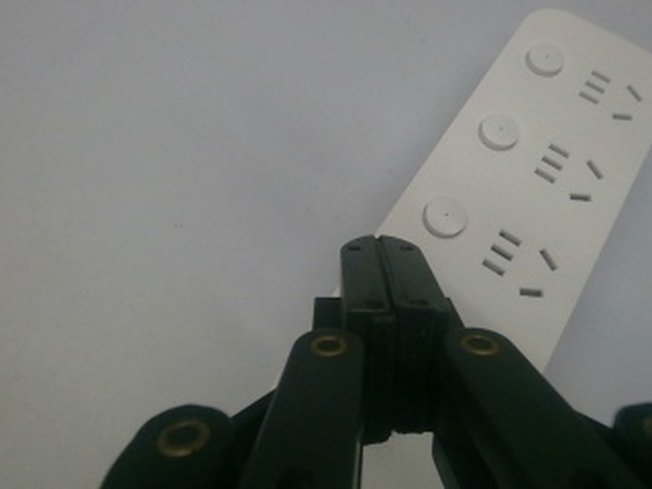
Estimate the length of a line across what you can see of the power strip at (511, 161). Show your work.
Actual span ≈ 6.5 cm
Endpoints: (450, 124), (611, 221)
Span in pixels = √((611 - 450)² + (221 - 124)²) = 188 px
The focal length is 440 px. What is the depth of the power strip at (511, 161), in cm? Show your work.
Distance from the camera = focal length × actual span / span in pixels = 440 × 6.5 / 188 = 15.2 cm
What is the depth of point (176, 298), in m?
0.167
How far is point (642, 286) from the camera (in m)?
0.179
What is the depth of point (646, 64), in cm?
17.8
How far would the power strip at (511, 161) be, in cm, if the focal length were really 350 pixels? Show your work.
Distance from the camera = focal length × actual span / span in pixels = 350 × 6.5 / 188 = 12.1 cm
